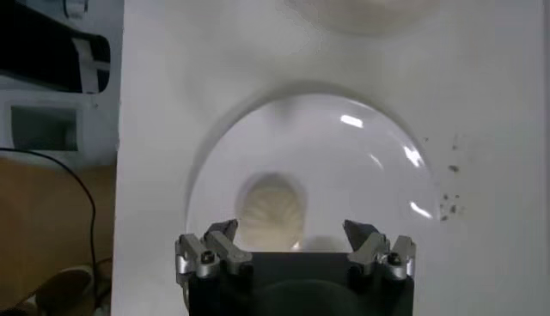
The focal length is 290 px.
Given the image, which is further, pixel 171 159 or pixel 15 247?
pixel 15 247

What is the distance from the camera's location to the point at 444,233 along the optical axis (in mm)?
386

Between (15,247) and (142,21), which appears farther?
(15,247)

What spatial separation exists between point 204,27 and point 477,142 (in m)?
0.398

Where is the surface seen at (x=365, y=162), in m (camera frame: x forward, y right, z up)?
(0.368, 0.113, -0.002)

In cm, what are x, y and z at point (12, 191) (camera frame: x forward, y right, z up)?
(98.0, -92.1, -10.3)

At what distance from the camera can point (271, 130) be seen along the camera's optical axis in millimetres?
348

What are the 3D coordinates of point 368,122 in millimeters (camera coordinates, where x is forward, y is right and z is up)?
(360, 114, 49)

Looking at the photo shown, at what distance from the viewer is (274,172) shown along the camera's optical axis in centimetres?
35.3

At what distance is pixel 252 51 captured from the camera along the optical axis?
0.360 m

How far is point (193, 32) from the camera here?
35.4cm

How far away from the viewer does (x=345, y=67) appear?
0.371 m

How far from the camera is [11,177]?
0.981 metres

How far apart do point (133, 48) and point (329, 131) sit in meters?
0.262

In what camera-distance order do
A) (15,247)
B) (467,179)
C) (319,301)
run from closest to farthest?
(319,301)
(467,179)
(15,247)

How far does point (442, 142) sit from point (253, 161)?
261 mm

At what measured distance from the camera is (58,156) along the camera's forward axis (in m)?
0.822

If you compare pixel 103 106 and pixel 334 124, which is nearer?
pixel 334 124

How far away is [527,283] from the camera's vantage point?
39.3 cm

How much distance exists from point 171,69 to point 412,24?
1.053 feet

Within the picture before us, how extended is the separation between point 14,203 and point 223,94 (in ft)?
3.534

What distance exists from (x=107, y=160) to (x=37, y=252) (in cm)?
47.1

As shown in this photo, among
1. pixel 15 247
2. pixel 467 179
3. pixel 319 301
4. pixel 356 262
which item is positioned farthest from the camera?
pixel 15 247
